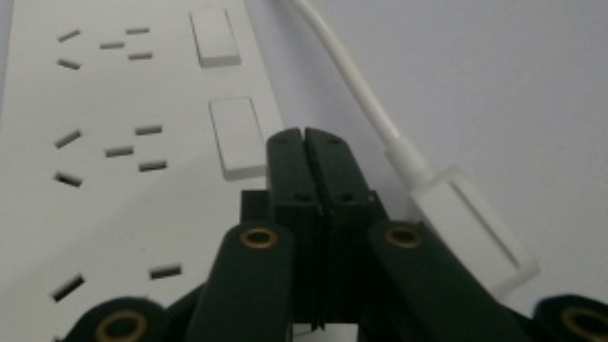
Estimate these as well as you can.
Query: At what distance from the camera does the rocker switch @ (236, 136) appear? (in meters) No need to be exact.
Result: 0.14
Query: Could you tell me whether the rocker switch @ (236, 136) would fit into a gap 0.03 metres wide?
Result: yep
